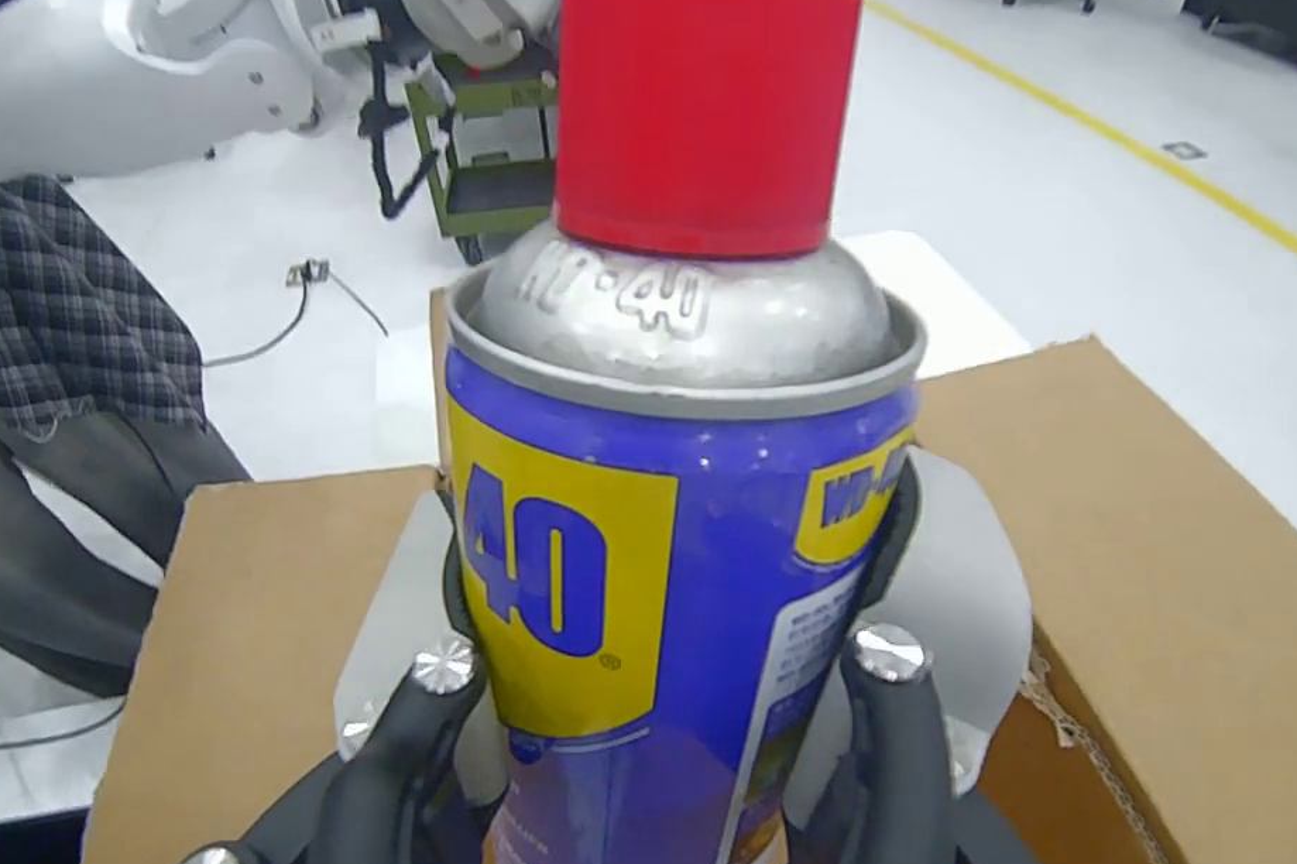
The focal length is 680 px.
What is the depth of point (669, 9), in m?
0.063
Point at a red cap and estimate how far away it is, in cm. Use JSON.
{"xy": [707, 65], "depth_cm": 6.6}
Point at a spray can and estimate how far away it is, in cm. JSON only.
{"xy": [682, 401], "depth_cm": 6.9}
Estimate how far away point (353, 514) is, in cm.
31.7
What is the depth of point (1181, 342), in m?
1.590
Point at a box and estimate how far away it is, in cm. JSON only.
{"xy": [1221, 758], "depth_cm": 21.3}
